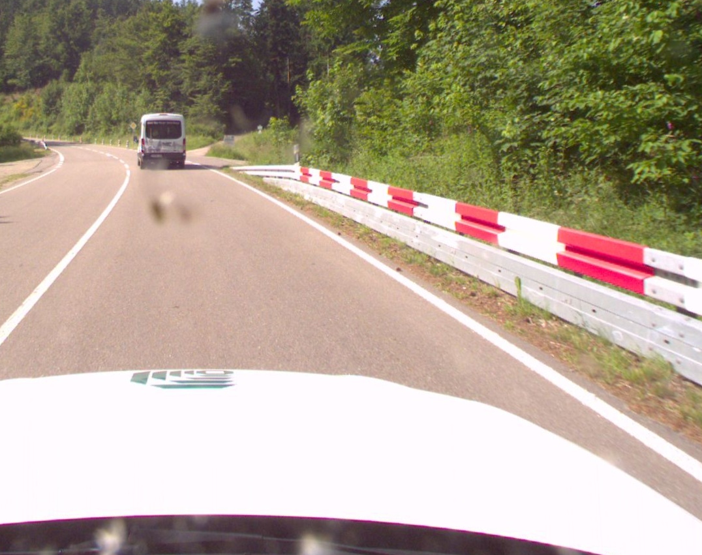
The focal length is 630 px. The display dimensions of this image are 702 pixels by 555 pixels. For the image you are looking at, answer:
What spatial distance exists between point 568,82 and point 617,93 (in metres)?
1.25

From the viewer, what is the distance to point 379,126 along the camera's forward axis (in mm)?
17655

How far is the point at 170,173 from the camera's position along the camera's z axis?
23.5 m

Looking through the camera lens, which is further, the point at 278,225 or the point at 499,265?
the point at 278,225

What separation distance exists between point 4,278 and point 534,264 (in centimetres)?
552

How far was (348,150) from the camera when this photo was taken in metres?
18.2

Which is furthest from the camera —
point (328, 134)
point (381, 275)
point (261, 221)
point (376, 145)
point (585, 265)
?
point (328, 134)

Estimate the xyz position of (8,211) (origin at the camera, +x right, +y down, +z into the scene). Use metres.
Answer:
(-7.07, -1.14, 12.03)

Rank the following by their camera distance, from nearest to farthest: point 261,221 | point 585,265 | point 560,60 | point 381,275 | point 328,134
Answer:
point 585,265
point 381,275
point 560,60
point 261,221
point 328,134

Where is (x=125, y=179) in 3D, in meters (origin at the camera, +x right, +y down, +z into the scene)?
(-7.49, -3.00, 20.17)

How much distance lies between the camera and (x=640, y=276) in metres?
4.91

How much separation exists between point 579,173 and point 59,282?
7021 mm

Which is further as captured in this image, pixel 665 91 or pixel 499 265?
pixel 665 91

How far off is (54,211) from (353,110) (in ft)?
34.8

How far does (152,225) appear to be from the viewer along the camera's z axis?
10.2 metres

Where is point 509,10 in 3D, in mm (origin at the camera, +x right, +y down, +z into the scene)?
(2919, -4930, 12345)

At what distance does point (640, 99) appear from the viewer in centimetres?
775

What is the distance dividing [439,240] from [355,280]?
1471mm

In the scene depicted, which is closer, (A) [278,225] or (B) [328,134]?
(A) [278,225]

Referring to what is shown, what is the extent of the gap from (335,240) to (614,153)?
3849mm

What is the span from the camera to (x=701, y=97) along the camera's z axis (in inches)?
302

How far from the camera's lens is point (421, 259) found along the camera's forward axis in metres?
7.69

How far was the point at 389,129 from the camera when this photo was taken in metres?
15.4
